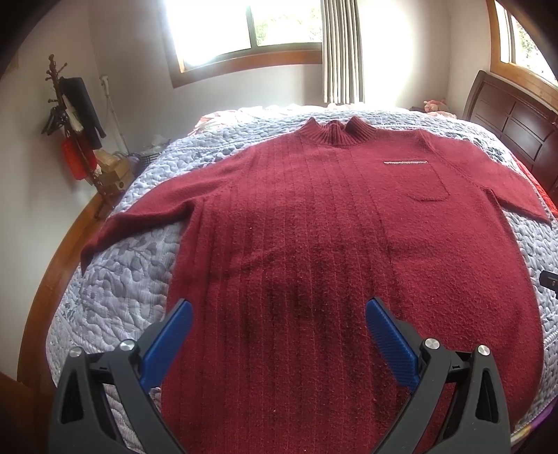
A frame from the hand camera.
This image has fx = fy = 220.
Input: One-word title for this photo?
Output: Bedroom
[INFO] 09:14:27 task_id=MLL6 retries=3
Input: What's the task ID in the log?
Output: The task ID is MLL6.
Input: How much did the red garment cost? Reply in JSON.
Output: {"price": null, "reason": "The photo doesn't show what it cost."}
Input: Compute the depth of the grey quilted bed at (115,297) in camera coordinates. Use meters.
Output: 0.21
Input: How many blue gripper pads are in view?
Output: There are two blue gripper pads in view.
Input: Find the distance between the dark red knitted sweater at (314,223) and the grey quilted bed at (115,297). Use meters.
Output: 0.26
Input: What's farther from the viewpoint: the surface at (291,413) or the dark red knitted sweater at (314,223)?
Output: dark red knitted sweater at (314,223)
